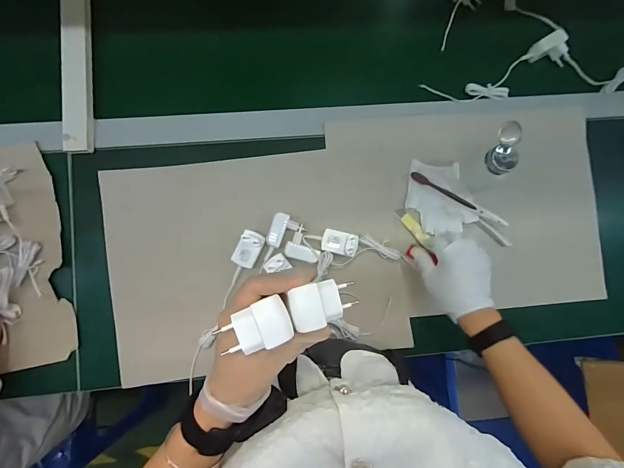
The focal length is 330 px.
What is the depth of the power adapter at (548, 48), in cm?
60.4
